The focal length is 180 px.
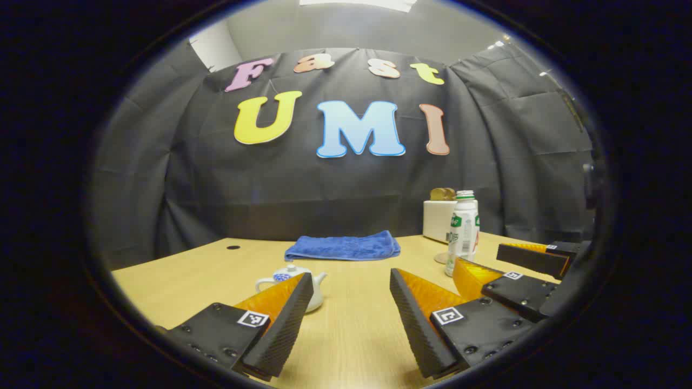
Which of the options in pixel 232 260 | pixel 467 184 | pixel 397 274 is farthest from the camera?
pixel 467 184

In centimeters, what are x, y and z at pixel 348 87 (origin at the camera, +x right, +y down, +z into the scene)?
(1.0, -62.7, 68.5)

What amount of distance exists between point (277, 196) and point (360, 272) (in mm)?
469

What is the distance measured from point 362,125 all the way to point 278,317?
2.482ft

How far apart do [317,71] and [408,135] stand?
63.7 cm

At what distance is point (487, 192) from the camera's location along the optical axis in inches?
25.42

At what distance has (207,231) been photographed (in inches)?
25.41

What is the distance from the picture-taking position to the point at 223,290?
251mm

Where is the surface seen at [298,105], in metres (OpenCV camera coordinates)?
(-0.225, -0.496, 0.674)

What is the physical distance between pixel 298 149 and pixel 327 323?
0.677 m

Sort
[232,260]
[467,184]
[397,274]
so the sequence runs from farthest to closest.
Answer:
[467,184] → [232,260] → [397,274]

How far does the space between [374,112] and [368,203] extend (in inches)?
18.36

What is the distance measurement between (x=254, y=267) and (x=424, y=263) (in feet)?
1.541

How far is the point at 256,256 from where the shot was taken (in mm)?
484

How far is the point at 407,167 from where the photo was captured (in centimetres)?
68.6

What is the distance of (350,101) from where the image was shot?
68.1cm

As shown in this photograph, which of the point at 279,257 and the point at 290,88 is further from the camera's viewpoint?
the point at 290,88

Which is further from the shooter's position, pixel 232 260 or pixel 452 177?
pixel 452 177

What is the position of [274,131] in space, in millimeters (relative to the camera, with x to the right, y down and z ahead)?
(-318, -340, 663)

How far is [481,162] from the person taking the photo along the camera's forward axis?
65.7 centimetres

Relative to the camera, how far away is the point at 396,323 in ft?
0.614

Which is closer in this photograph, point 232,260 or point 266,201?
point 232,260

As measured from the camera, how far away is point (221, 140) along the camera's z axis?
66.0 cm
